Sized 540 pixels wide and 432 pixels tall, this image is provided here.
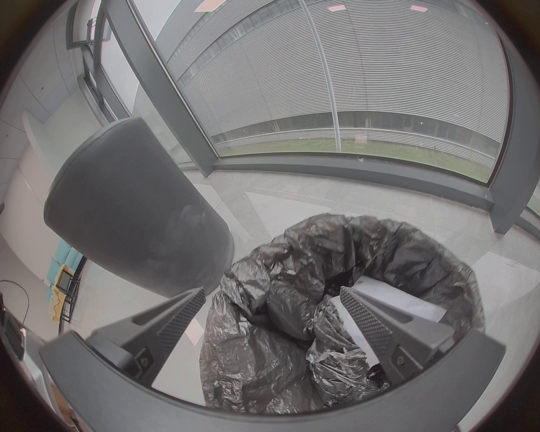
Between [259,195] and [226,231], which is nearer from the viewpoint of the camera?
[226,231]

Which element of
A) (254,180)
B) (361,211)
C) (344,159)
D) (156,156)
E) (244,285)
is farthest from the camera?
(254,180)

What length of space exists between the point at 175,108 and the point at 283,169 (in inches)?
29.36

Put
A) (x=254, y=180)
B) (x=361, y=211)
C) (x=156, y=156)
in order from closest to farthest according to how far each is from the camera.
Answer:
1. (x=156, y=156)
2. (x=361, y=211)
3. (x=254, y=180)

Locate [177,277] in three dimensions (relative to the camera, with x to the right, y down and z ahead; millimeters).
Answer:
(-203, 135, 279)

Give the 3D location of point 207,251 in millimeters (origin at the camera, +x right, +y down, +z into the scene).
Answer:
(-148, 81, 329)

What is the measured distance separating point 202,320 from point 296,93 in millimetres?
768

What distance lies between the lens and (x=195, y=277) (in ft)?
1.018

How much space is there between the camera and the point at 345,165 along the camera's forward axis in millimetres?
465

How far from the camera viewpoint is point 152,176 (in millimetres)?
210

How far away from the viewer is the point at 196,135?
2.622 ft

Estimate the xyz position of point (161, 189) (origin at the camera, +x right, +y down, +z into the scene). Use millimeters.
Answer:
(-196, -50, 228)

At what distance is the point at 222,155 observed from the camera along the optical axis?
36.54 inches

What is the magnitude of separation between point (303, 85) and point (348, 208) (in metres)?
0.423

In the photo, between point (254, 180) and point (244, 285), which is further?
point (254, 180)

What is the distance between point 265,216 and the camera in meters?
0.508

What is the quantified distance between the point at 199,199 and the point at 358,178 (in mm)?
503

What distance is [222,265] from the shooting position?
38.2cm

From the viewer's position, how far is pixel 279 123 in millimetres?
541

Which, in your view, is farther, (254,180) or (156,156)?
(254,180)

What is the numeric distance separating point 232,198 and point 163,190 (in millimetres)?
423

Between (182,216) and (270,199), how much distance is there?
13.50 inches

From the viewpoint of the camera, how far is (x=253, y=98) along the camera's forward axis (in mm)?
493
